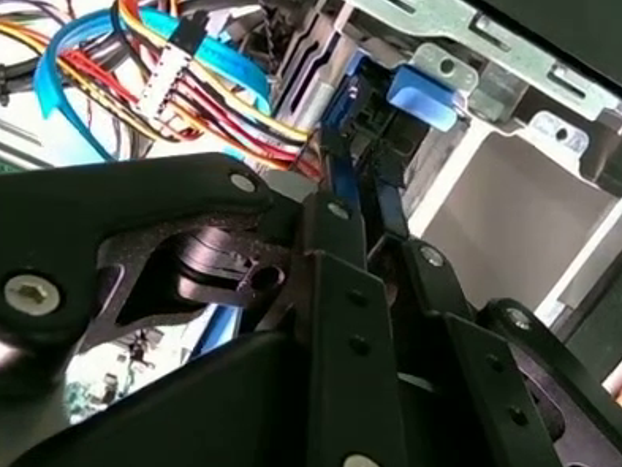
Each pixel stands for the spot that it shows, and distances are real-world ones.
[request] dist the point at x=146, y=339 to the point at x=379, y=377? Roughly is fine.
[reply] about 0.27 m
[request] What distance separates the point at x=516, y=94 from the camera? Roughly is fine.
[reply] about 0.16 m
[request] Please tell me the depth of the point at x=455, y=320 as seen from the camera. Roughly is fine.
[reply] about 0.10 m
